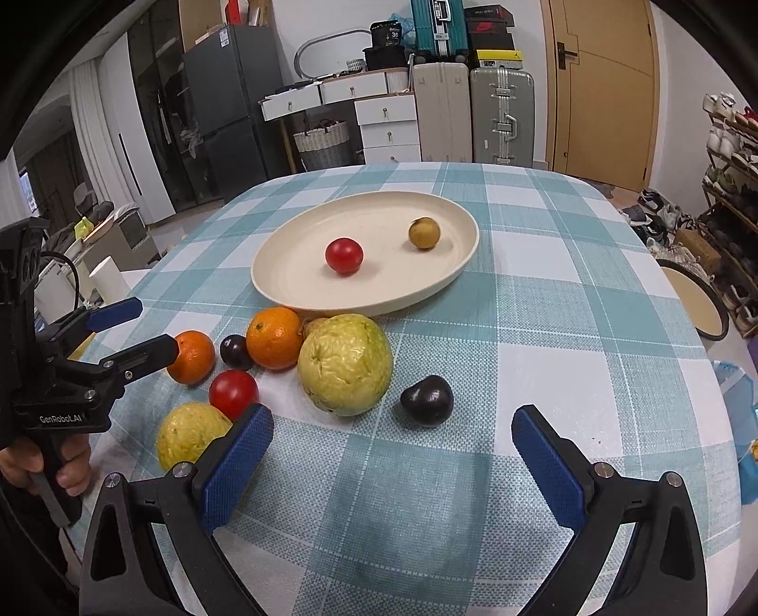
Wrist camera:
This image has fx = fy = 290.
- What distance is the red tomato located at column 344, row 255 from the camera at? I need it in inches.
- 9.2in from the camera.
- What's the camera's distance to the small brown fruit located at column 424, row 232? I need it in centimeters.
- Estimated at 24.6cm.
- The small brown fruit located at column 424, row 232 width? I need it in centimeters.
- About 2.9cm, judging by the image.
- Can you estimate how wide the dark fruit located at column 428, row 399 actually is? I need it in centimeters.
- Close to 2.6cm.
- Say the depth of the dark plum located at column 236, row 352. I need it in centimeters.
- The depth is 17.9cm.
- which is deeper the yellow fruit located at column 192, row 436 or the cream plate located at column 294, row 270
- The cream plate, I'd say.
